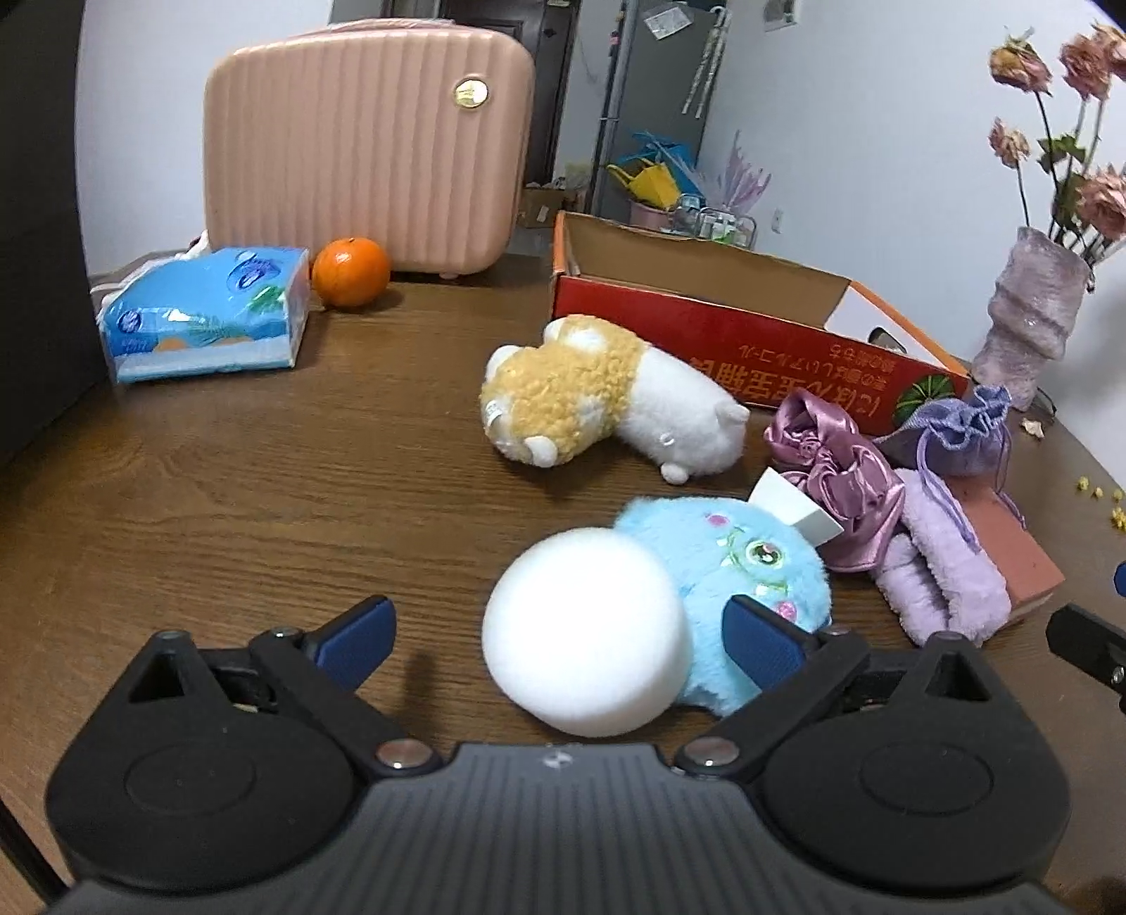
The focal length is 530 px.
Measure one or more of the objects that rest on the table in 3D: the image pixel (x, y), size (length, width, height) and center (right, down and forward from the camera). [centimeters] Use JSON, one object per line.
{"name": "white ball", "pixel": [587, 630], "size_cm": [5.5, 5.0, 5.2], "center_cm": [0.4, 5.9, 14.8]}

